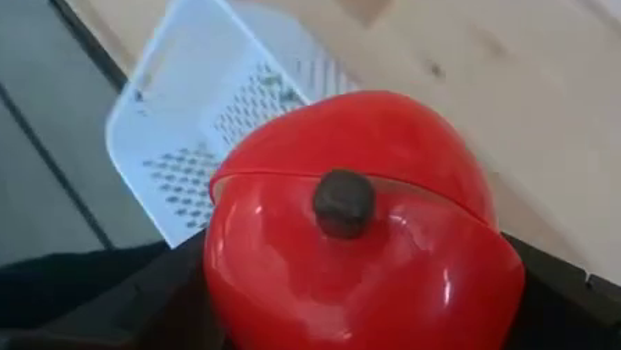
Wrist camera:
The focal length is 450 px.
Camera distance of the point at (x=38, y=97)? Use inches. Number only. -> 74.3
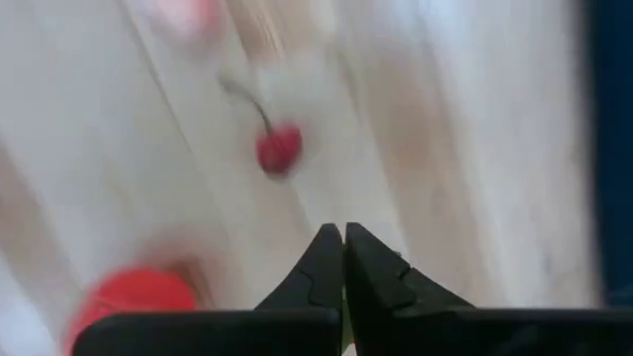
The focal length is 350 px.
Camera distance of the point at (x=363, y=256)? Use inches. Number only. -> 3.2
